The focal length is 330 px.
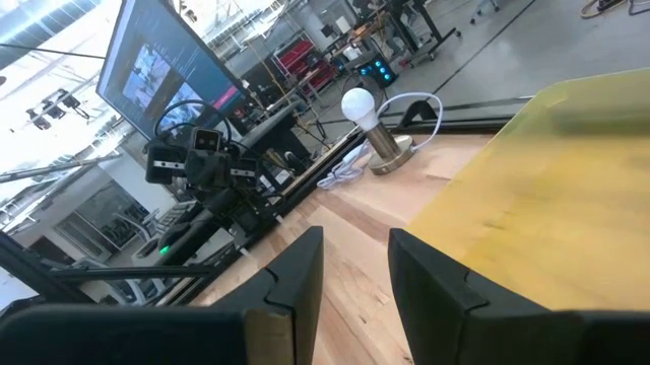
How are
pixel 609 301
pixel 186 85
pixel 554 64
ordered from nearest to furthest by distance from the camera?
pixel 609 301
pixel 186 85
pixel 554 64

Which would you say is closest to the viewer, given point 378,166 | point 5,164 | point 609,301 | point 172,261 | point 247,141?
point 609,301

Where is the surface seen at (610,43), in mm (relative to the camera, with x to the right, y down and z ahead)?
(1934, -953, 2191)

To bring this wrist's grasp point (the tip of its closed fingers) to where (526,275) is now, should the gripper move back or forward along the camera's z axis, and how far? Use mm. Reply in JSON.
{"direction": "forward", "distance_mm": 154}

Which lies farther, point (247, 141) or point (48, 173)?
point (48, 173)

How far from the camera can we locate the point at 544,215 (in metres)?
0.30

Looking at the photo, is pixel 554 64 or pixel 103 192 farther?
pixel 103 192

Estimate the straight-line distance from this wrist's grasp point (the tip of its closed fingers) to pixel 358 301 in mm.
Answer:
285

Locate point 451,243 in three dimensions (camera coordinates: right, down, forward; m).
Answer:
(0.124, 0.059, 0.321)

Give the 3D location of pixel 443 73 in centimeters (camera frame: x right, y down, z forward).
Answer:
(140.0, -130.8, 386.1)

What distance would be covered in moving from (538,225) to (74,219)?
560.5 cm

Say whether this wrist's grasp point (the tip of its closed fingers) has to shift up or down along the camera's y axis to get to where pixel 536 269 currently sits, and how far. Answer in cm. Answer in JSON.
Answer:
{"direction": "down", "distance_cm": 5.1}

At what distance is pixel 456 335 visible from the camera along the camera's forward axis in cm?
6.2

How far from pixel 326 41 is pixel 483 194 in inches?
205.66

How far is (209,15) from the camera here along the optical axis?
4.66 meters

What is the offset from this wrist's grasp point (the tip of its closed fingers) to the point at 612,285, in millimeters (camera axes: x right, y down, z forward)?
(183, 50, 109)

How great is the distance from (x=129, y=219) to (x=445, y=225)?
17.557 feet

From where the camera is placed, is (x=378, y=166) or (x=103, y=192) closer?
(x=378, y=166)

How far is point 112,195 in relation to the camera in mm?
4672

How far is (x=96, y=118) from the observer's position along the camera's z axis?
453.8 cm

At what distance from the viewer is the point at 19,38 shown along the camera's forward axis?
10.785ft

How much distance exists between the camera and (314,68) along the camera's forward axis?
509.9 centimetres

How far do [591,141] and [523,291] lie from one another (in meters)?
0.19

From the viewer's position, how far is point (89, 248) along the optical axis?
4544 mm

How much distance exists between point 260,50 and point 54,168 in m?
3.28

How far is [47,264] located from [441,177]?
0.73 metres

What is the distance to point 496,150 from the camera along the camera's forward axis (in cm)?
32.9
